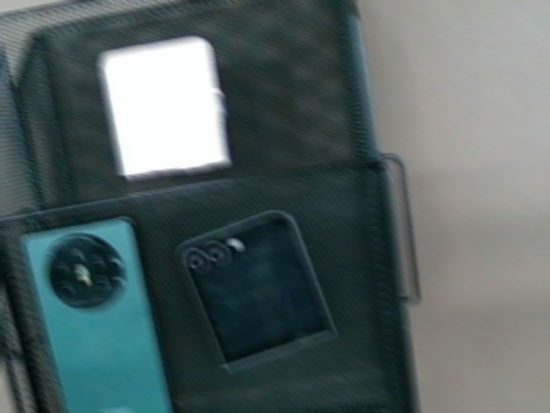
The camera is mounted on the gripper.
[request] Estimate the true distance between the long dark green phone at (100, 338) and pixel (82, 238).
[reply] 2.5in
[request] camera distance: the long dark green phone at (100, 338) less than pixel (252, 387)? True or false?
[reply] true
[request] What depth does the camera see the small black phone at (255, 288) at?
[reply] 14.3in
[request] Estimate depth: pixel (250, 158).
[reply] 19.4in
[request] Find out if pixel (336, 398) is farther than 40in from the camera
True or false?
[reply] false
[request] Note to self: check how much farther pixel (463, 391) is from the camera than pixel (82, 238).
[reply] 5.9in
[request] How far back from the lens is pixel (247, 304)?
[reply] 14.3in
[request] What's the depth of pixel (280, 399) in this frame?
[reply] 19.7in
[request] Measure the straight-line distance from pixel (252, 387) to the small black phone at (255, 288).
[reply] 7.0in
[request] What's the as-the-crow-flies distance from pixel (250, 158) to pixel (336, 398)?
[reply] 8.2in
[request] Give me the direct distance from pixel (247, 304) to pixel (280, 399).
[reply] 6.8in
